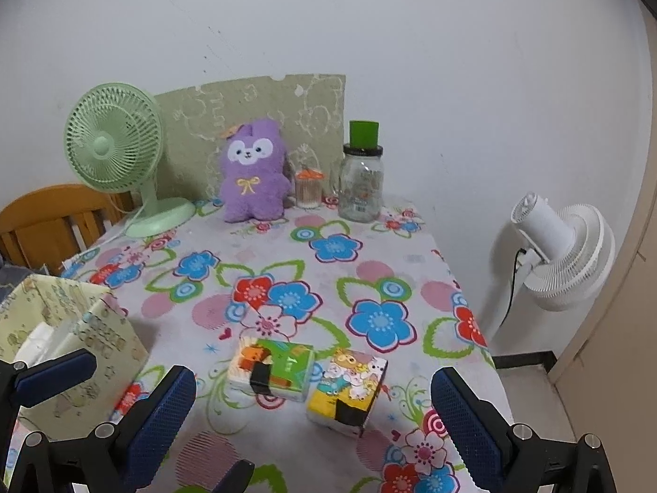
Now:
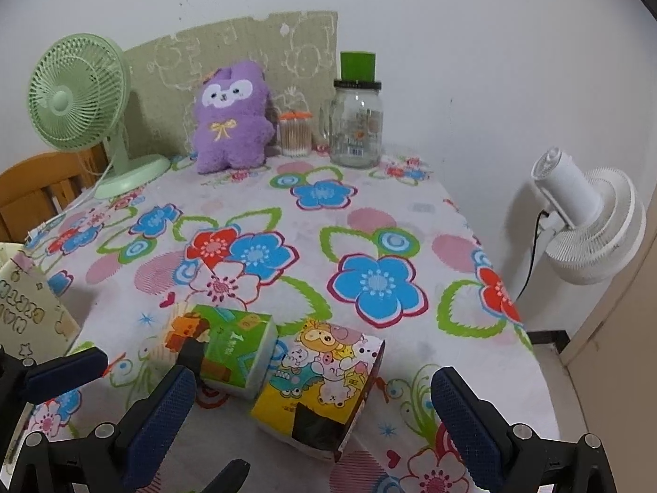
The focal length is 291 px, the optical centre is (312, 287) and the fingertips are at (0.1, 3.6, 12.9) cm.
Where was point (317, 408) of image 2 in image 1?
[348, 402]
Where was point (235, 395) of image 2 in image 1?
[290, 399]
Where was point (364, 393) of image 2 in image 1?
[376, 393]
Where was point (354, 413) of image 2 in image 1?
[371, 404]
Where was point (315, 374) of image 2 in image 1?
[345, 381]
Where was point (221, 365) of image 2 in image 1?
[283, 378]
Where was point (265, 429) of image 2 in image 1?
[313, 418]
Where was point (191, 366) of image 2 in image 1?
[261, 380]
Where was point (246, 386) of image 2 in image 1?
[301, 391]
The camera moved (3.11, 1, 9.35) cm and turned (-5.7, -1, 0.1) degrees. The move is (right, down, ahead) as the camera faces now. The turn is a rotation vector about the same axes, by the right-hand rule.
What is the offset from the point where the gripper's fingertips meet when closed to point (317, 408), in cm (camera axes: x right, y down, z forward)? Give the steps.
Same point in image 1: (348, 402)
Lens distortion: too large to triangulate
Depth by eye ≈ 13.5 cm
Right of the camera ≈ 0.2 cm
Down from the camera ≈ 6.0 cm
Offset = (right, down, depth) - fingertips = (0.2, 6.0, 13.5) - (0.1, 3.6, 12.9) = (0.1, 2.4, 0.6) cm
Between the fingers? no
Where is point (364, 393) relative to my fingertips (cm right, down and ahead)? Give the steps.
Same point in image 1: (376, 393)
Lens distortion: too large to triangulate
Depth by eye ≈ 14.8 cm
Right of the camera ≈ 2.8 cm
Down from the camera ≈ 5.8 cm
Offset = (right, down, depth) - fingertips = (2.8, 5.8, 14.8) - (0.1, 3.6, 12.9) = (2.7, 2.2, 1.9) cm
Between the fingers? no
